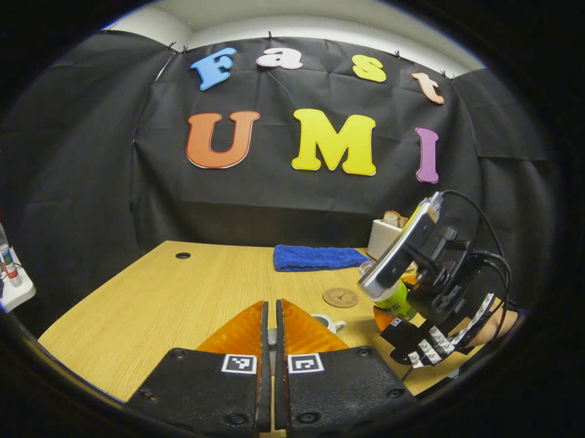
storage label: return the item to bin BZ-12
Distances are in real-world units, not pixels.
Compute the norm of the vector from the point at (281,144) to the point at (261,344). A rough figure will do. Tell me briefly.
They're about 728 mm apart.
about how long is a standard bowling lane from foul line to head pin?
about 18 meters (60 feet)
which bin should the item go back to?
it should go back to bin BZ-12.
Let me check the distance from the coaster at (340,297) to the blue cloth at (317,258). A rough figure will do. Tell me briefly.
Best guess: 193 mm.
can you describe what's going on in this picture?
a gripper with orange-backed fingers is held over a light wooden table, with a second hand-held device and someone's hand on the right. there are a few items on the table, like a folded blue cloth and a round brown coaster. behind it all hangs a black backdrop with big colorful letters on it.
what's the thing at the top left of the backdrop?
it's a blue letter f.
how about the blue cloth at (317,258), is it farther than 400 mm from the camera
Yes
